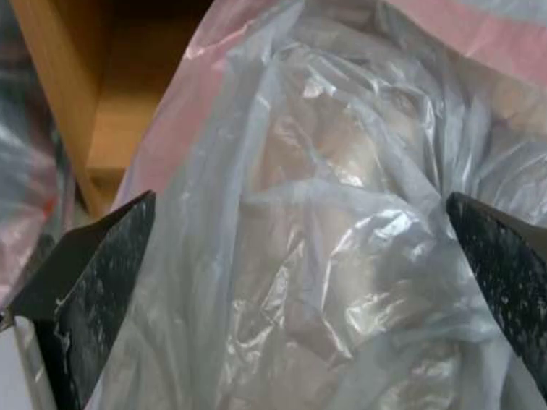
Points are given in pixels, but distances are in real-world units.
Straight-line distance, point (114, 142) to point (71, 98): 0.057 meters.
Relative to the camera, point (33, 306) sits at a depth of 0.075 meters.
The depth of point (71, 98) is 0.313 meters.
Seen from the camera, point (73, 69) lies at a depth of 0.313 meters.
